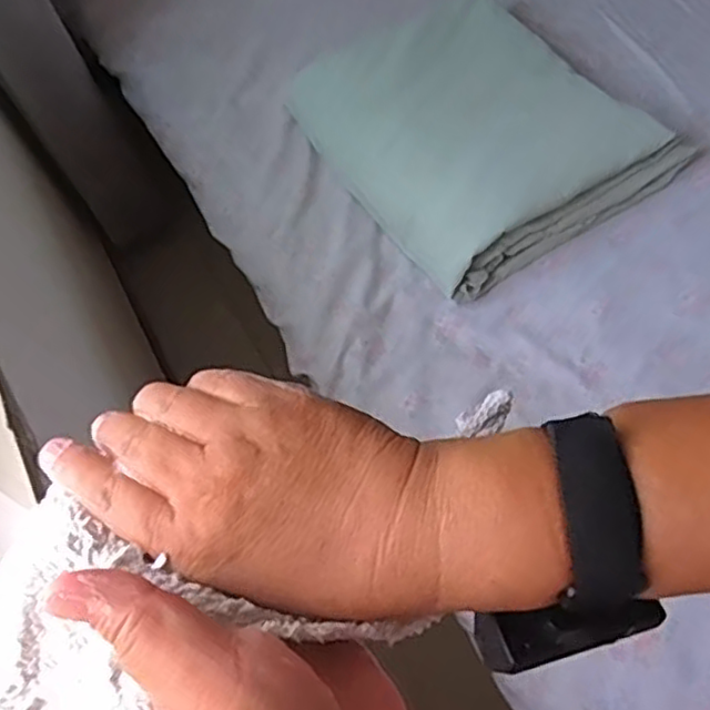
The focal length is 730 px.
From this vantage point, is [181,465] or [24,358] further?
[24,358]

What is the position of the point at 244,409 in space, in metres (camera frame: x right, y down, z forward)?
(-0.038, 0.019, 0.260)

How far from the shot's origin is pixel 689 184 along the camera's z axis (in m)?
1.065

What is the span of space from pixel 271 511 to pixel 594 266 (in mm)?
890

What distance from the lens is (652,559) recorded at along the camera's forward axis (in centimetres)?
23.4

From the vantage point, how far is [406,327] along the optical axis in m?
1.048

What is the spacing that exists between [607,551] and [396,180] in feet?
3.110

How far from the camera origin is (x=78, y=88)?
1286 millimetres

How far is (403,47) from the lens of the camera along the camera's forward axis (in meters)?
1.241

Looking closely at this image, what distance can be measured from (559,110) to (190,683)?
41.33 inches

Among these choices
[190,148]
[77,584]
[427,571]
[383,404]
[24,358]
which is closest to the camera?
[77,584]

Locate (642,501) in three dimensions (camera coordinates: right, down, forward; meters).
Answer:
(0.094, 0.048, 0.233)

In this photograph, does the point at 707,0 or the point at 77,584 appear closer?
the point at 77,584

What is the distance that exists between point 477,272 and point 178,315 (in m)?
0.786

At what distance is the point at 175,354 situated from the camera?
1609 millimetres

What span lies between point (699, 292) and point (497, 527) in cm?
89.3

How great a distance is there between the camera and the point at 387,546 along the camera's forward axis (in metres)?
0.238

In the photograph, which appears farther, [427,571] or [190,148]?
[190,148]

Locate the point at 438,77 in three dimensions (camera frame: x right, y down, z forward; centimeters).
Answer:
(13.9, -45.2, 117.9)

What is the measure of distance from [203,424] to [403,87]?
104.7 centimetres

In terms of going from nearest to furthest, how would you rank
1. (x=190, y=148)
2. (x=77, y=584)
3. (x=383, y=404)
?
(x=77, y=584)
(x=383, y=404)
(x=190, y=148)

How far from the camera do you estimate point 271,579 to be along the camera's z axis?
0.797 ft

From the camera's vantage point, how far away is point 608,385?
967mm
